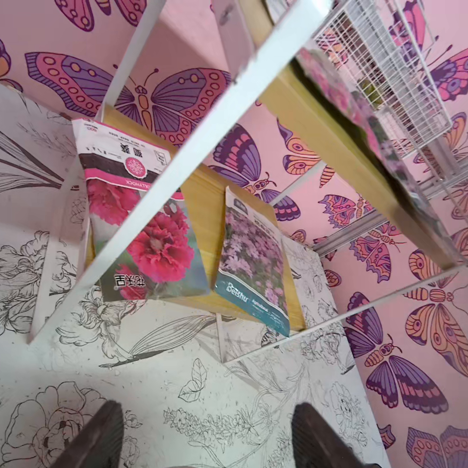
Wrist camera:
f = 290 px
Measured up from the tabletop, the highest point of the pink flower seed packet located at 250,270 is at 0.176 metres.
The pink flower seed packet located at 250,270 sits 0.319 metres from the camera.
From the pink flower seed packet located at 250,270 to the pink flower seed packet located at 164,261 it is 0.106 metres.
